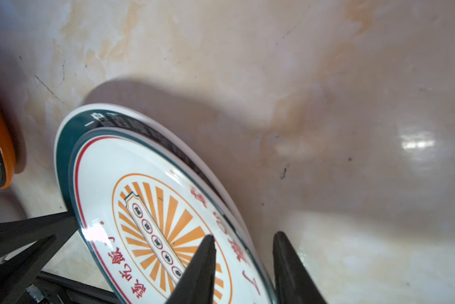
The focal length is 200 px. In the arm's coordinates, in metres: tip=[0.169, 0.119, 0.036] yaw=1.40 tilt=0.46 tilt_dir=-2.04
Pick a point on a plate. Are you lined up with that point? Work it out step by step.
Plate: pixel (147, 213)
Spot straight below the gripper: (242, 245)
Gap right in the picture ≈ -0.081 m
Gap up in the picture ≈ -0.022 m (measured parallel to the ground, though from here the point appears above the landing spot)
Picture right, in the arm's axes = (cos(yaw), sin(yaw)) = (cos(1.40), sin(1.40)) = (0.170, 0.985)
Picture up, in the arm's axes = (-sin(yaw), cos(yaw)) = (-0.985, 0.170)
Move = gap right × picture right + gap up × picture up = -0.081 × (0.170, 0.985) + (-0.022) × (-0.985, 0.170) = (0.008, -0.084) m
New position = tip + move = (0.169, 0.119) + (0.008, -0.084) = (0.177, 0.035) m
Length of the move = √(0.008² + (-0.084)²) = 0.084 m
Lined up (within 0.02 m)? 0.084 ≥ 0.02, so no
